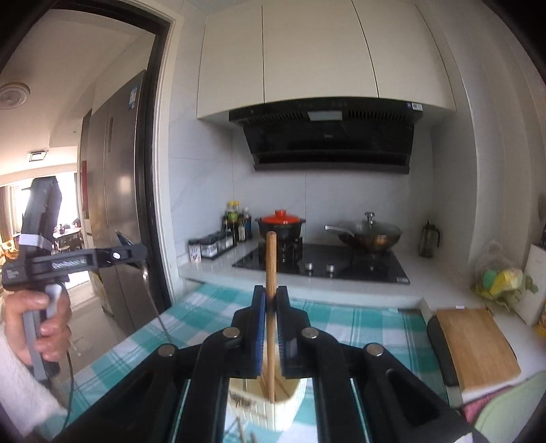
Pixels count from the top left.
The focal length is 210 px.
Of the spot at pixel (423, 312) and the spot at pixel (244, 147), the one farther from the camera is the spot at pixel (244, 147).
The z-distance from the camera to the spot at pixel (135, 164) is 807 millimetres.
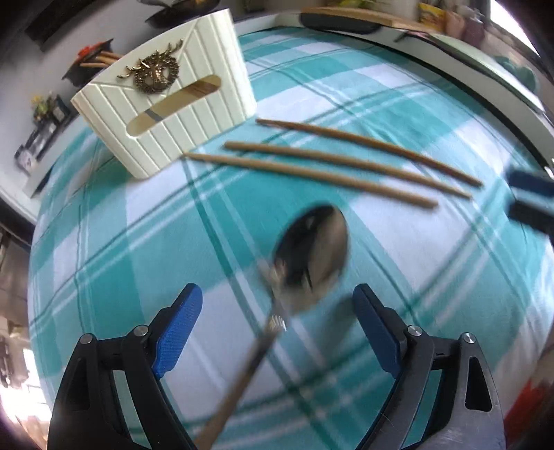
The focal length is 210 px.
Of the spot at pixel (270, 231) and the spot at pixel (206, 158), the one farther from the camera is the spot at pixel (206, 158).
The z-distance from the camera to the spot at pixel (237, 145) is 184 millimetres.
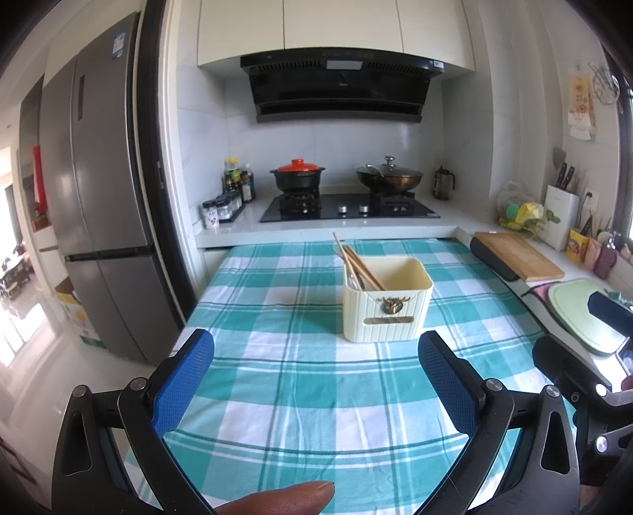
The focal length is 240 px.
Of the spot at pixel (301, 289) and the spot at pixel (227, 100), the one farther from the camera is the spot at pixel (227, 100).
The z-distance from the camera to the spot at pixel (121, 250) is 819 millimetres.
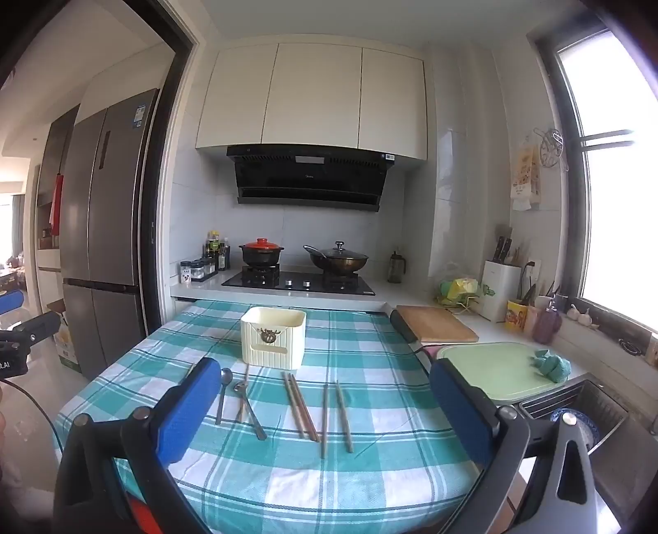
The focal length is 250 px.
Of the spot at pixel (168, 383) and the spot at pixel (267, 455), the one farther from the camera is the spot at pixel (168, 383).
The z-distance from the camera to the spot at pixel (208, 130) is 1089 millimetres.
